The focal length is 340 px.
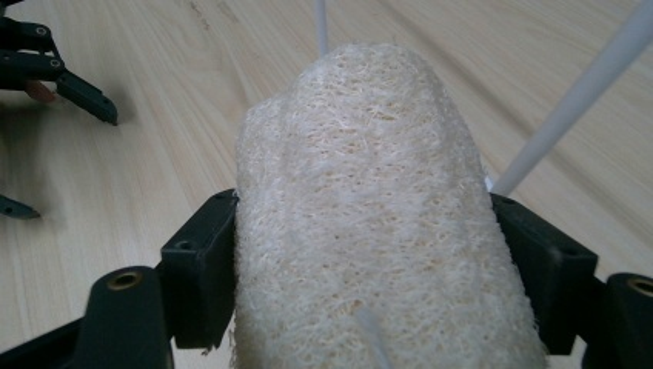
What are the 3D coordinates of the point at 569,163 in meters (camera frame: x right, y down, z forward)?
(0.159, -0.013, 0.217)

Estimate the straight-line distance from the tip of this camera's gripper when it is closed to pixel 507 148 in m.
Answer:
0.16

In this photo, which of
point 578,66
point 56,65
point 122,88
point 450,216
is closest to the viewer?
point 450,216

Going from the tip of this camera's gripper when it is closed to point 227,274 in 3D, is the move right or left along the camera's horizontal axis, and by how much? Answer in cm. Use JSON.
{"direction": "left", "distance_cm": 3.2}

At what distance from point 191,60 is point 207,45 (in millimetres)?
21

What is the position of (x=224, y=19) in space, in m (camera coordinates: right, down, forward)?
(-0.096, -0.156, 0.314)

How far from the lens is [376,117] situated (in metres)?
0.07

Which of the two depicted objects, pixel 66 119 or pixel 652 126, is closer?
pixel 652 126

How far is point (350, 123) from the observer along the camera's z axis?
0.243 feet

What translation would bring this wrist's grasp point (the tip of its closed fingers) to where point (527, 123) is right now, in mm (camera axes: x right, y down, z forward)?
(133, -49, 122)

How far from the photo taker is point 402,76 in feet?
0.26

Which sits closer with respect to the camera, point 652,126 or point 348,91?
point 348,91

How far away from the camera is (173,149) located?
24.4 centimetres

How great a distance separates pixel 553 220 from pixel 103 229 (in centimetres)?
28.1

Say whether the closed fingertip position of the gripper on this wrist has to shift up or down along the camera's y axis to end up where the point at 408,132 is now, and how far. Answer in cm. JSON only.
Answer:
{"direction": "up", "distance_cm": 1.8}

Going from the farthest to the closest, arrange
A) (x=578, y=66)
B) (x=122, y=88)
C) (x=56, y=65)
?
1. (x=122, y=88)
2. (x=578, y=66)
3. (x=56, y=65)

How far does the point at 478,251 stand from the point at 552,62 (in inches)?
10.53

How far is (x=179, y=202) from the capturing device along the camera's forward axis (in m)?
0.22

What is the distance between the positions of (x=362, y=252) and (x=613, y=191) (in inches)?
8.81

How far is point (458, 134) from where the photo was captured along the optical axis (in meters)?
0.08

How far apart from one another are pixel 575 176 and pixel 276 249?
22.4cm

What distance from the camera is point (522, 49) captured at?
0.27m

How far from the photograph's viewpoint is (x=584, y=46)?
0.27 meters

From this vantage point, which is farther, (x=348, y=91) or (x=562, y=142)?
(x=562, y=142)

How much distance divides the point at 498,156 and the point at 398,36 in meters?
0.14

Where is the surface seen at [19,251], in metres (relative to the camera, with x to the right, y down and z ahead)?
(-0.197, 0.043, 0.213)

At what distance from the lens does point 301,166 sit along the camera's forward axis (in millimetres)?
73
